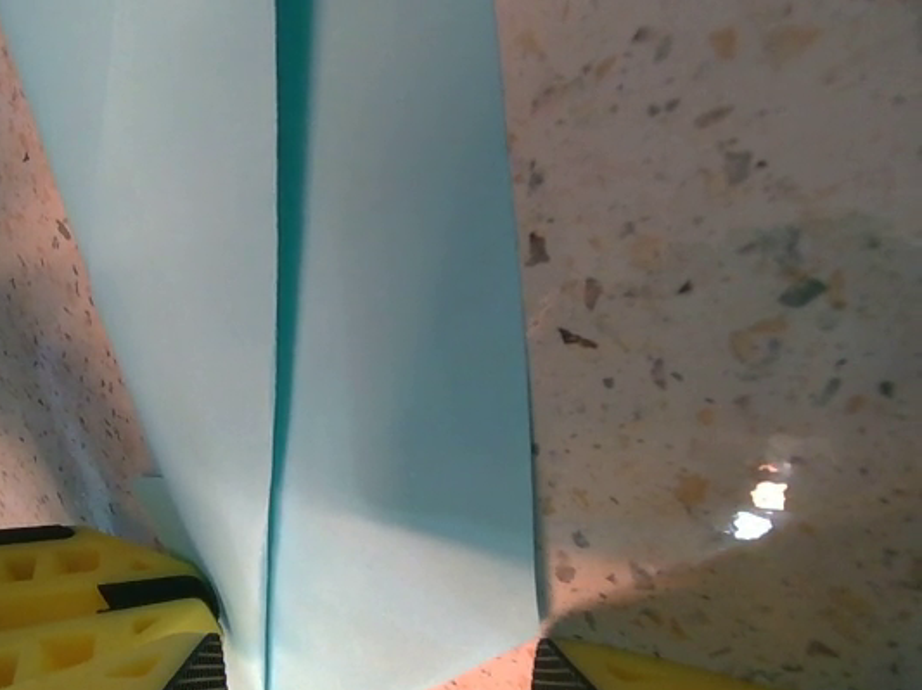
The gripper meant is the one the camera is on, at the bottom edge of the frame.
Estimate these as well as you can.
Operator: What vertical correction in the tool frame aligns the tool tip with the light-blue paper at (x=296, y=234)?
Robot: up: 53 mm
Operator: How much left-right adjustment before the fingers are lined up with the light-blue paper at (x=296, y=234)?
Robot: left: 12 mm
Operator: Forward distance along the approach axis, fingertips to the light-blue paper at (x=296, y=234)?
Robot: 26 mm
